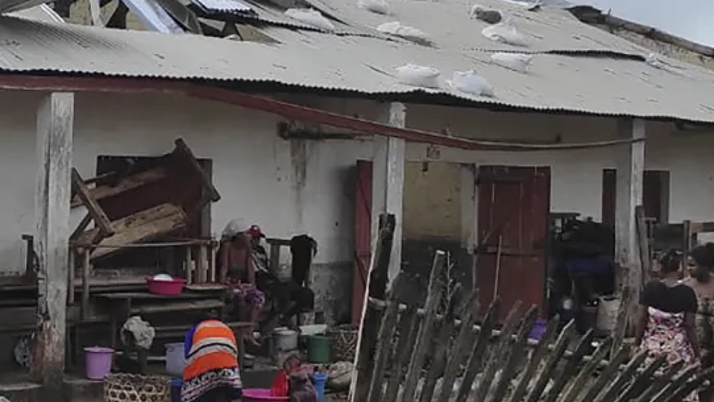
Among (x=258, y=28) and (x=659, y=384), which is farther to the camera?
(x=258, y=28)

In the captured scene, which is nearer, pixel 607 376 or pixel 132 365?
pixel 607 376

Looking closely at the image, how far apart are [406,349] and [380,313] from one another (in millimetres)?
211

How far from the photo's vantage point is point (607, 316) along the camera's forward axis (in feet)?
50.3

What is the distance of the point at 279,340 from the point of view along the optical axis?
517 inches

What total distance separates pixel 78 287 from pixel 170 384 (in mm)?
1150

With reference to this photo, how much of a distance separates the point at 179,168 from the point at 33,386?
107 inches

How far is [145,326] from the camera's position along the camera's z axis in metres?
11.3

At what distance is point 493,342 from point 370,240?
708cm

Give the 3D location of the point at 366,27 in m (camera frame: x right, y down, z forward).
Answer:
(0.11, -1.95, 16.12)

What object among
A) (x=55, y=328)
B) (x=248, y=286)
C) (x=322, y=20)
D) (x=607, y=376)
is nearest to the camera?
(x=607, y=376)

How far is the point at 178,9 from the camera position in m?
13.9

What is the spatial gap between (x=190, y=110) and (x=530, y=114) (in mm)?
4211

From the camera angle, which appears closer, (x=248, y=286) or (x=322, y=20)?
(x=248, y=286)

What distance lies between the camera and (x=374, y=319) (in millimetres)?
6689

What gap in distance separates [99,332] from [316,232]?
3079mm

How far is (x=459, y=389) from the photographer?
273 inches

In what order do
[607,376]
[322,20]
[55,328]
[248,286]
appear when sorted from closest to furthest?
[607,376] → [55,328] → [248,286] → [322,20]

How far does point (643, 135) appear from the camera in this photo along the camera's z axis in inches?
589

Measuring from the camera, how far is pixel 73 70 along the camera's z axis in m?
10.4

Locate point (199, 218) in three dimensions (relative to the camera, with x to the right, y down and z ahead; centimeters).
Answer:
(-144, 16, 1316)

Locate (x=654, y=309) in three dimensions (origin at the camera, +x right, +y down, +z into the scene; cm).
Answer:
(197, 72, 958)

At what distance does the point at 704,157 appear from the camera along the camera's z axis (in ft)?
60.2
